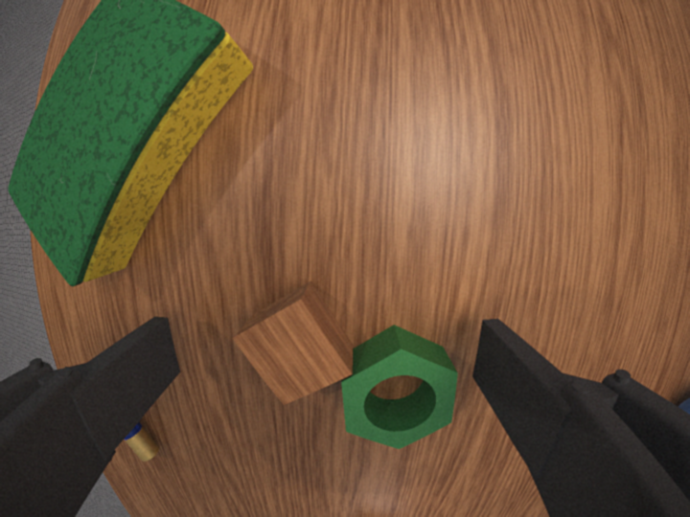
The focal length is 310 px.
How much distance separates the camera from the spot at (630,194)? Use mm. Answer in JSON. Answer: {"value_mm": 98}
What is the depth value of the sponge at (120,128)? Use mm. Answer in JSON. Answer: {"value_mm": 69}
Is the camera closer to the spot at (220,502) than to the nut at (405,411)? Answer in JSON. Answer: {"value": false}
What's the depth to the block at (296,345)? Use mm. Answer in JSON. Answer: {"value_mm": 92}
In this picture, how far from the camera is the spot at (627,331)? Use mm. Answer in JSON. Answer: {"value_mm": 110}
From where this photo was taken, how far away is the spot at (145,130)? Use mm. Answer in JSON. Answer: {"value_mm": 70}
